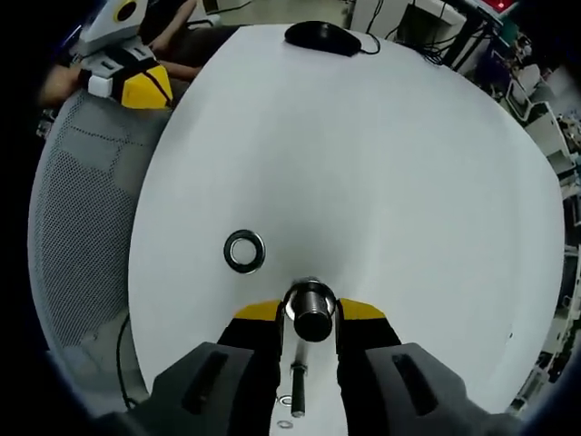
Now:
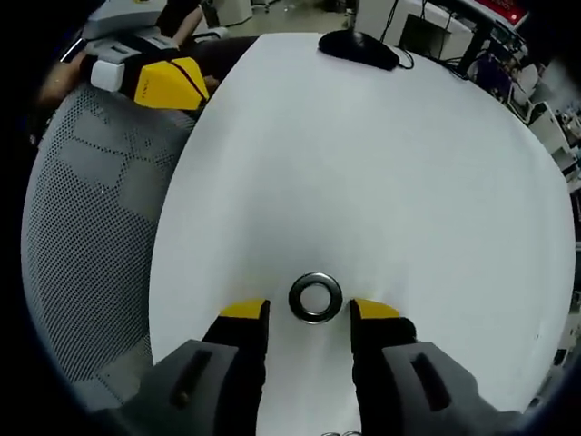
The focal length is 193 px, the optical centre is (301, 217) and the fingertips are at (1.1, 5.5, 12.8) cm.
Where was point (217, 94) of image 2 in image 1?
[192, 88]
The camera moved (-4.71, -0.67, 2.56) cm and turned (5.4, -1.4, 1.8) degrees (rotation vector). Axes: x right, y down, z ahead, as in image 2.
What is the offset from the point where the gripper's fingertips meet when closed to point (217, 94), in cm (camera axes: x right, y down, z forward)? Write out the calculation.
Same point in image 1: (192, 88)
Lens distortion: too large to triangulate
Estimated depth ≈ 17.5 cm
Right of the camera ≈ -9.8 cm
Down from the camera ≈ -14.3 cm
From the fingertips = (right, down, depth) - fingertips = (-9.8, -14.3, 17.5) - (1.1, 5.5, 12.8) = (-10.9, -19.8, 4.7) cm
Is that point where the fingertips would close? no
